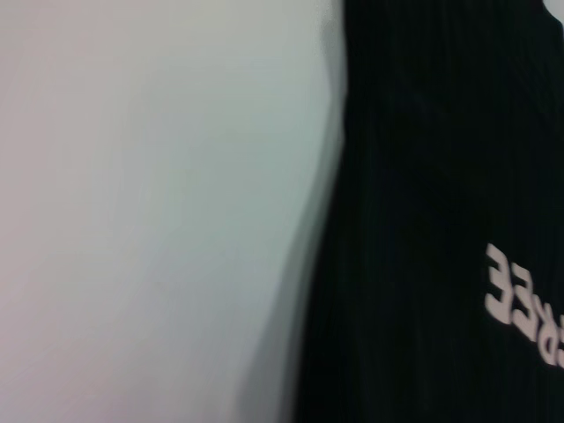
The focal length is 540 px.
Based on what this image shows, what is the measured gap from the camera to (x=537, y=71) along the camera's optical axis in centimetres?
56.9

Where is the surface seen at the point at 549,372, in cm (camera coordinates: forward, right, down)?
(38.7, 19.5, 11.3)

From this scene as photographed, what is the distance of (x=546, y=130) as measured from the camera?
0.54 metres

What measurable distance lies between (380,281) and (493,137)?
0.23m

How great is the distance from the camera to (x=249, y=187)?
217mm

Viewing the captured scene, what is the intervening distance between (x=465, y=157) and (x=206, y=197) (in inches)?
9.31

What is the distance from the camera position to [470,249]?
1.124ft

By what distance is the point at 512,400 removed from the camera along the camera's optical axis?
1.086 feet

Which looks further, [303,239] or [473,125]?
[473,125]

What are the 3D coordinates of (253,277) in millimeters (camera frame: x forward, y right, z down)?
(205, -9, 24)

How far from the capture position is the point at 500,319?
34.9 centimetres

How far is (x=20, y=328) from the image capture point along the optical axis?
0.459 feet

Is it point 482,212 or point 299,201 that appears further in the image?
point 482,212

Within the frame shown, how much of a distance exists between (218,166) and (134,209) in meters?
0.04

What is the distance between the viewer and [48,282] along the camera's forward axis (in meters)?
0.15

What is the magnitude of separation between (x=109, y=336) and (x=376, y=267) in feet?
0.45

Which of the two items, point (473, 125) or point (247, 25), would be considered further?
point (473, 125)

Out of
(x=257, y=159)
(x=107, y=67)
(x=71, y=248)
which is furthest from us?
(x=257, y=159)

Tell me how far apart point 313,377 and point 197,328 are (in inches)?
2.26

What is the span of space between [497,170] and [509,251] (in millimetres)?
65

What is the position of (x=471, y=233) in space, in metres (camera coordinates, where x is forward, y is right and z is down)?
(0.351, 0.127, 0.012)

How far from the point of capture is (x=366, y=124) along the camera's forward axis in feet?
0.93

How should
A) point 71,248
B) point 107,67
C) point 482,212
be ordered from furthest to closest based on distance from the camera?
point 482,212 > point 107,67 > point 71,248
